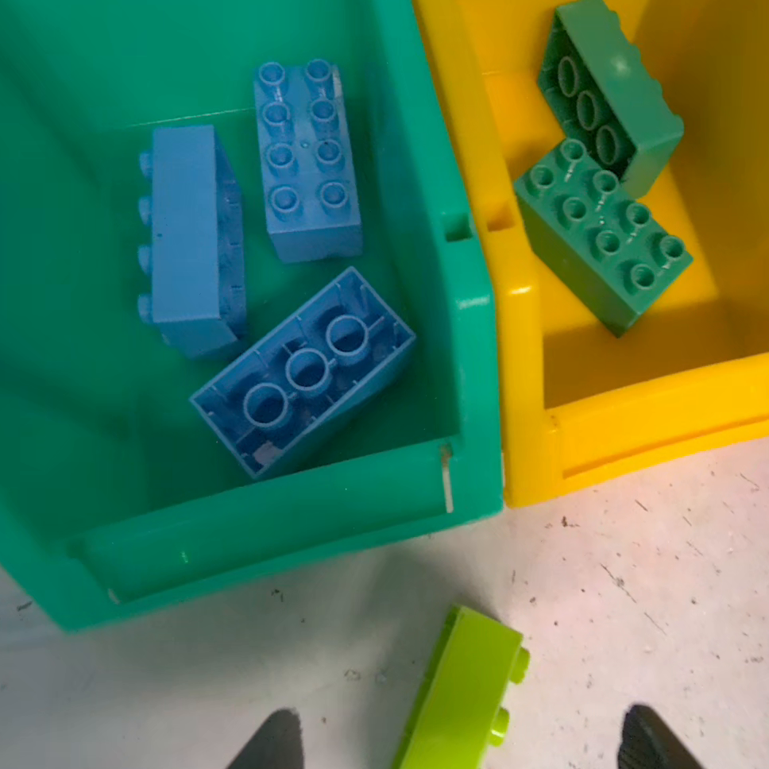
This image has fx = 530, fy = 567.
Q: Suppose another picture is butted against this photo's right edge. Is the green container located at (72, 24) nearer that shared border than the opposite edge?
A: no
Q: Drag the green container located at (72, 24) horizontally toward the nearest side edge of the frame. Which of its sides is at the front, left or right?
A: left
